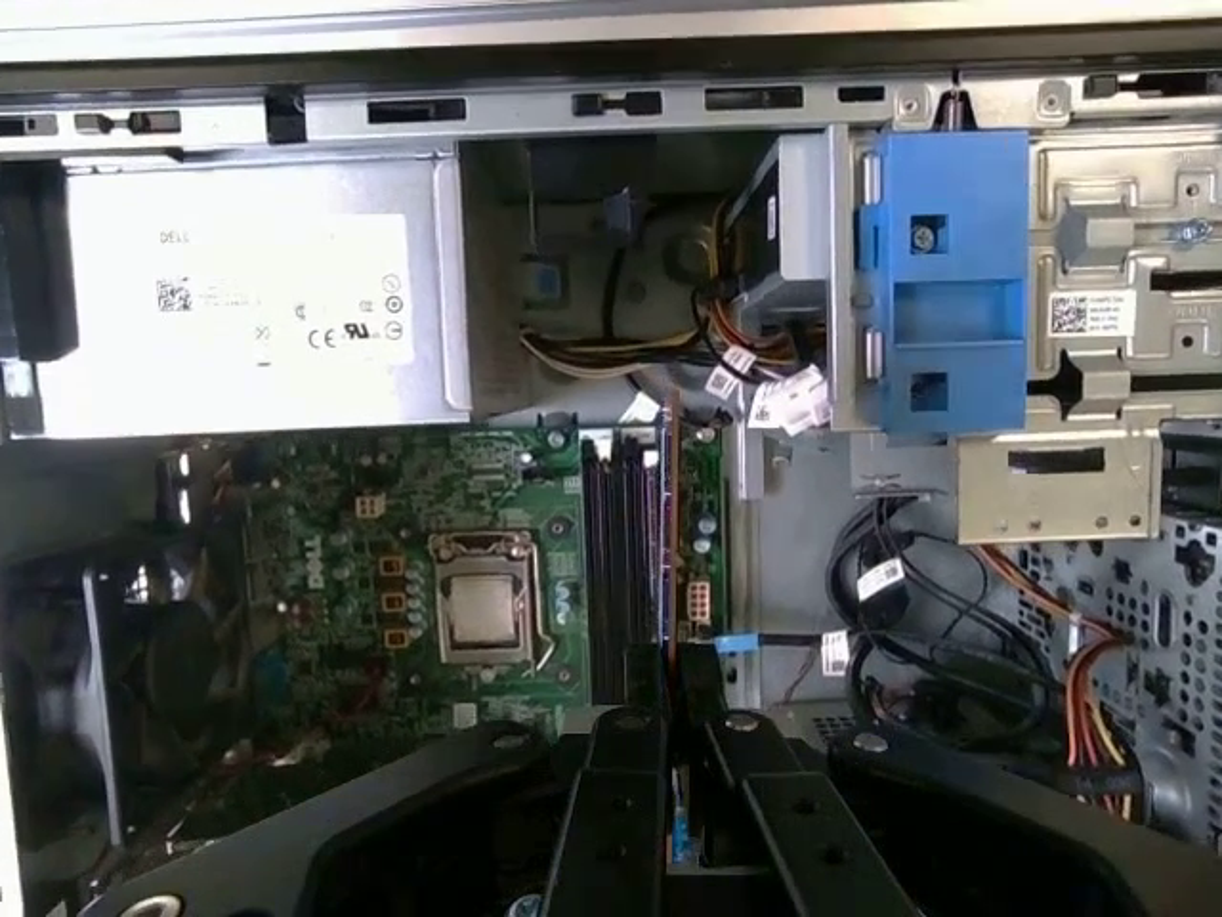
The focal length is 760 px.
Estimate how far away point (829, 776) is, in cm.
10.5
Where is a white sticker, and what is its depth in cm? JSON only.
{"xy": [1079, 314], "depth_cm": 21.6}
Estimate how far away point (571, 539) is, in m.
0.37
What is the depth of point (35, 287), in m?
0.22
